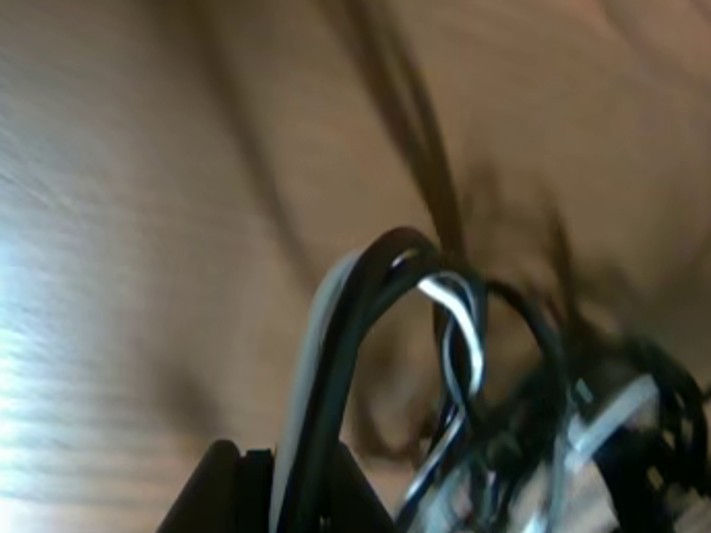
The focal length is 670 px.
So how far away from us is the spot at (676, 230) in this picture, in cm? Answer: Approximately 27.0 cm.
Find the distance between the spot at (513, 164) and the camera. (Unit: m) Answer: Approximately 0.213 m.
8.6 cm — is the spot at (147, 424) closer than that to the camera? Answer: No.
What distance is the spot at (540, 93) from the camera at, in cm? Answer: Approximately 20.5 cm.
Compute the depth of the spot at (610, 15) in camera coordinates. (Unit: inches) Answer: Approximately 8.1 in.
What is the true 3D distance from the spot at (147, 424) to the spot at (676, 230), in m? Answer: Approximately 0.207 m.
